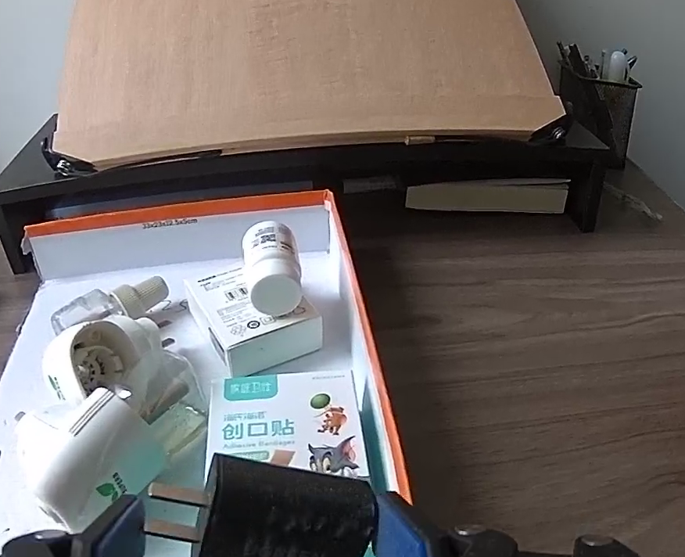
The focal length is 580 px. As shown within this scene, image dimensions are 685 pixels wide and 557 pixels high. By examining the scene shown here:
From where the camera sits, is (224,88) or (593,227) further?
(593,227)

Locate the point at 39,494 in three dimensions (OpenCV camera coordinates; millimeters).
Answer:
(-125, 88, 207)

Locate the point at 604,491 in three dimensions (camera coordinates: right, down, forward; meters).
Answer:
(0.134, 0.099, 0.256)

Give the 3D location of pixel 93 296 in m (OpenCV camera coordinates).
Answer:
(-0.153, 0.008, 0.337)

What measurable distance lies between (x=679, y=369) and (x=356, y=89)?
0.294 m

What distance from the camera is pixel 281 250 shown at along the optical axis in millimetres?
322

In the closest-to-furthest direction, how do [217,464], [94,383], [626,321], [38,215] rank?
[217,464] → [94,383] → [626,321] → [38,215]

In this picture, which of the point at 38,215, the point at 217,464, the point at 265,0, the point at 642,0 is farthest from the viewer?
the point at 642,0

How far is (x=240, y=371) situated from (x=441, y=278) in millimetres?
162

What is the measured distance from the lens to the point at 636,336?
354mm

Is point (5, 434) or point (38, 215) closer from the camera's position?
point (5, 434)

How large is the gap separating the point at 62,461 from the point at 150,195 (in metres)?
0.245

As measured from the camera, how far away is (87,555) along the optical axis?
8.5 cm

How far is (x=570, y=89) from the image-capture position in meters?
0.562

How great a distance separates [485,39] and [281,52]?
16.6 centimetres

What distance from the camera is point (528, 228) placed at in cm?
46.3

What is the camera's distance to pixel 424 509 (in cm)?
25.2

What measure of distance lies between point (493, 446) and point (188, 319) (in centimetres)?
20.2

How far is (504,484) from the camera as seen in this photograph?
26.3 centimetres

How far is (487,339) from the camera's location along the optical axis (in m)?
0.351

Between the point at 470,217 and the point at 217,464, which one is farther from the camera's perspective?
the point at 470,217

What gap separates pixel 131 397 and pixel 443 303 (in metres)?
0.212

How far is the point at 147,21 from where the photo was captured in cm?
43.9
